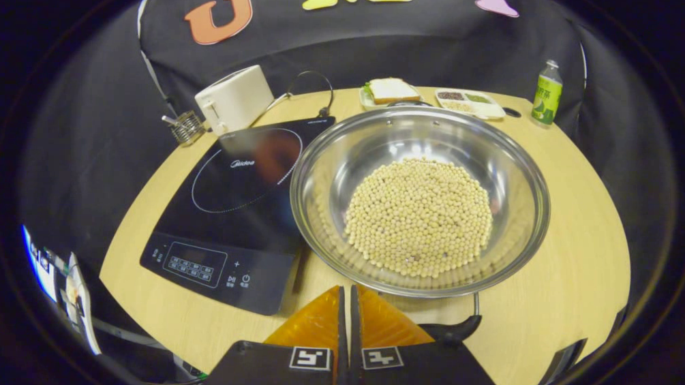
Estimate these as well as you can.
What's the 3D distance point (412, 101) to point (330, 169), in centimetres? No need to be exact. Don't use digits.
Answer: twenty-nine centimetres
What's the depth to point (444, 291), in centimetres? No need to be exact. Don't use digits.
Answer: thirteen centimetres
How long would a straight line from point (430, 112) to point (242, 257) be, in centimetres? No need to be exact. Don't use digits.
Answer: thirty-two centimetres
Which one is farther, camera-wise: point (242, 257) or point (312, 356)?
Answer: point (242, 257)
